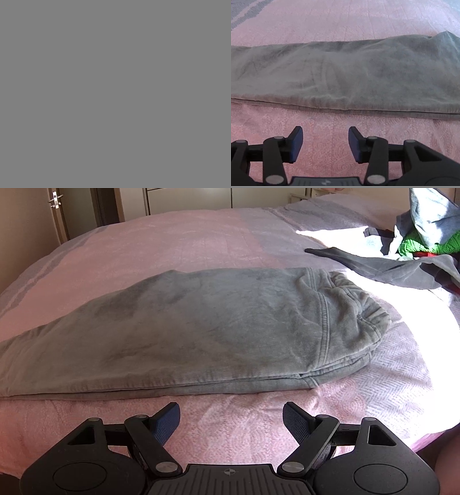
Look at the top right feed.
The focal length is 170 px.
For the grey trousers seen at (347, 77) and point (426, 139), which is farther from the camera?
the grey trousers seen at (347, 77)
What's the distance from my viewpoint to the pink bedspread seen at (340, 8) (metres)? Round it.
0.56m
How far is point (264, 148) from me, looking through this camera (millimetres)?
82mm
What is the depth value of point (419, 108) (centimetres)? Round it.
24cm
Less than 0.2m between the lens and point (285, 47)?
no
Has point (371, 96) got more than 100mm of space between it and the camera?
yes
